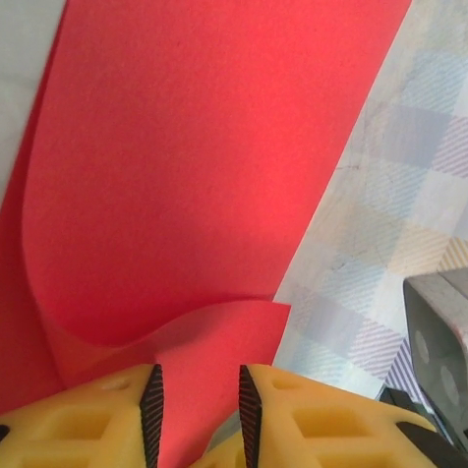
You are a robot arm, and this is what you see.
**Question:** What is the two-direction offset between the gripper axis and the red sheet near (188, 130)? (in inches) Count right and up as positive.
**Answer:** -0.1, 2.3

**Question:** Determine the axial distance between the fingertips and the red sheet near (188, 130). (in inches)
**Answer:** 0.3

